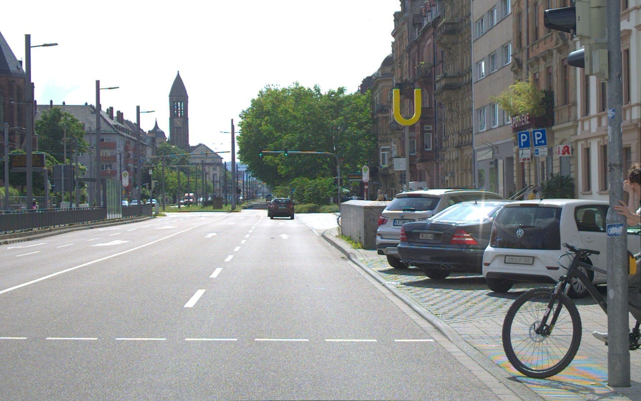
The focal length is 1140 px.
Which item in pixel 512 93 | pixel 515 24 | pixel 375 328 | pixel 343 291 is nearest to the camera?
pixel 375 328

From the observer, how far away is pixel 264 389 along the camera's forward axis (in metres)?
8.75

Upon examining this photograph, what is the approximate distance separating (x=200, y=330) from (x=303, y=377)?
3.38 m

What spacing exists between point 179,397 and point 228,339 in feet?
11.6

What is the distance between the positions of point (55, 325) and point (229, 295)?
15.2 feet

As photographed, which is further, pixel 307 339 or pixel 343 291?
pixel 343 291

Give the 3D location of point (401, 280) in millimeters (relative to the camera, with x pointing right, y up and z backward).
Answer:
(1497, -1498, -20616)

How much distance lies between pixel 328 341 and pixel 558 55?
46725mm

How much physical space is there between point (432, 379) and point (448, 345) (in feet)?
7.61

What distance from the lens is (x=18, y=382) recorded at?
9178 millimetres

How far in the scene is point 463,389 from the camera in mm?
8819

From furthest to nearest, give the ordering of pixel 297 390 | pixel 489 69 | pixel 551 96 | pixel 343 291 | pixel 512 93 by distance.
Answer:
pixel 489 69 > pixel 512 93 > pixel 551 96 > pixel 343 291 > pixel 297 390

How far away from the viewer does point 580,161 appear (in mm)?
52051

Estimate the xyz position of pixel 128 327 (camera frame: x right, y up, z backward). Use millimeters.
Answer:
(-2141, -1469, -12873)

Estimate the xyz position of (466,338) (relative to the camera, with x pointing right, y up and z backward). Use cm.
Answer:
(157, -149, -1211)

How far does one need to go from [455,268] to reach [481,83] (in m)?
60.7

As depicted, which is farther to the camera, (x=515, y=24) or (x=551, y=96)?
(x=515, y=24)

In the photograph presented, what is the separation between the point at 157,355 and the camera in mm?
10713

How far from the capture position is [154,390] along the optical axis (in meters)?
8.67

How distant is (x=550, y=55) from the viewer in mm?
57072

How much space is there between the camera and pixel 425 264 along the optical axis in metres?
19.7

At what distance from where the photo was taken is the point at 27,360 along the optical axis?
1025 cm

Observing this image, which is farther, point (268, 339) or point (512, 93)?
point (512, 93)
